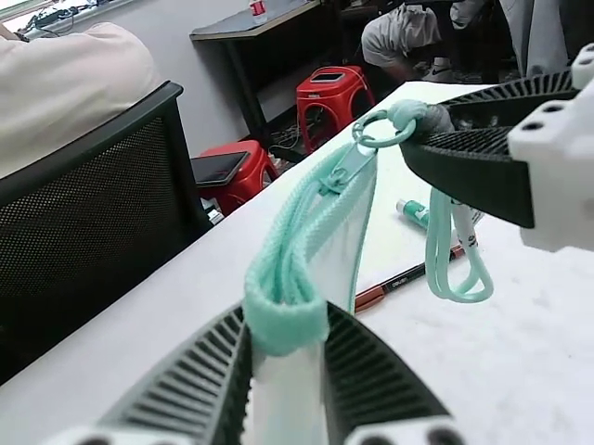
How much more remote from the camera is point (208, 271) than point (362, 288)? Give it in mm.
Roughly 105 mm
How far is point (100, 354) from where the picture was taken? Give it in mm.
Roughly 460 mm
Please identify which of point (360, 427) and point (567, 403) is nearest the camera.
Point (360, 427)
distance from camera to point (440, 410)? Give it in mm.
Roughly 85 mm
